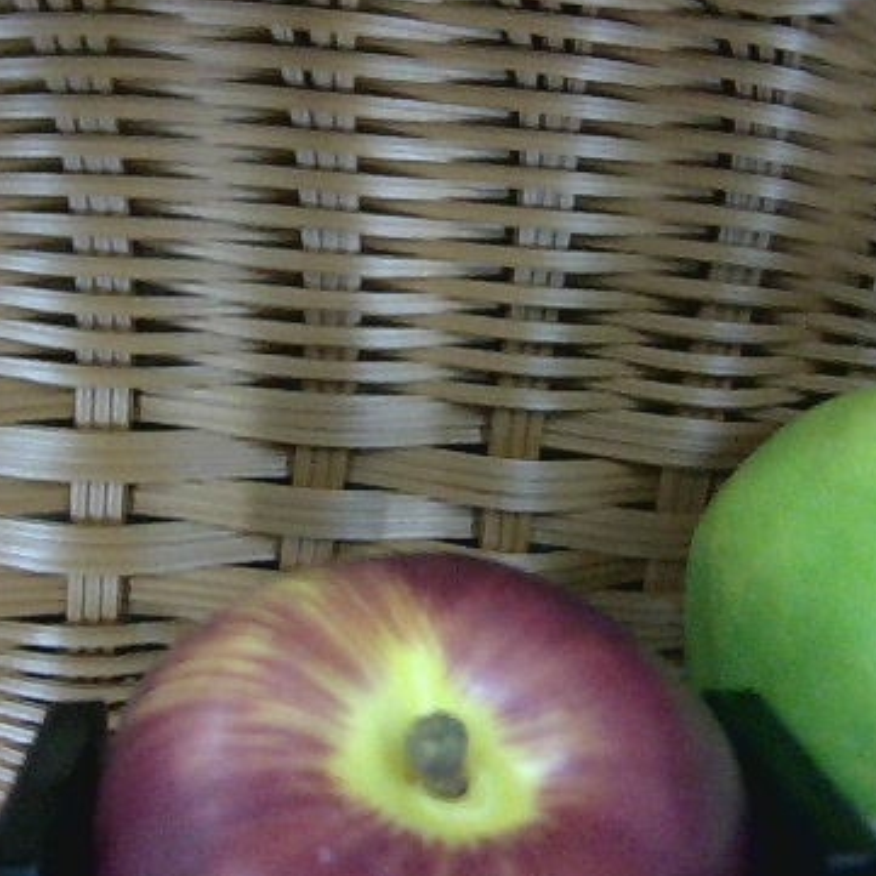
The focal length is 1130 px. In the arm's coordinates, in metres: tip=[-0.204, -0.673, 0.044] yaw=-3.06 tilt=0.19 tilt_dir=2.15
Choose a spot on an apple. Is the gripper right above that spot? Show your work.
Apple: pixel (421, 731)
Spot straight below the gripper: (366, 613)
Gap right in the picture ≈ -0.002 m
Gap up in the picture ≈ 0.023 m, ignoring height (the point only appears below the landing spot because of the viewpoint)
Picture right, in the arm's axes = (cos(yaw), sin(yaw)) = (cos(-3.06), sin(-3.06)) = (-0.997, -0.082)
Picture up, in the arm's axes = (-sin(yaw), cos(yaw)) = (0.082, -0.997)
Move = gap right × picture right + gap up × picture up = -0.002 × (-0.997, -0.082) + 0.023 × (0.082, -0.997) = (0.004, -0.023) m
Goal = tip + move = (-0.204, -0.673) + (0.004, -0.023) = (-0.200, -0.696) m
Length of the move = √(0.004² + (-0.023)²) = 0.023 m
Lined up (within 0.02 m)? 0.023 ≥ 0.02, so no
